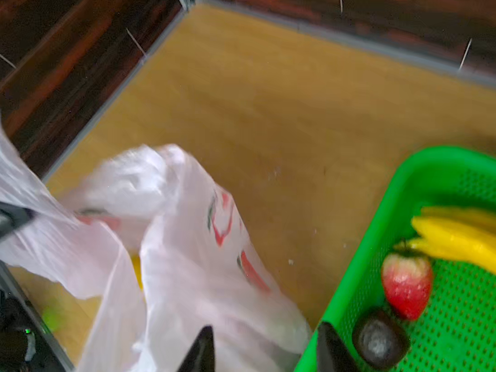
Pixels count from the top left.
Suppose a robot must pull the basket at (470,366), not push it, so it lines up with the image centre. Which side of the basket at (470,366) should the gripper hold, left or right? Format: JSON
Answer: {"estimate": "left"}
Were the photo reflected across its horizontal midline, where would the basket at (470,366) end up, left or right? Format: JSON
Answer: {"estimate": "right"}
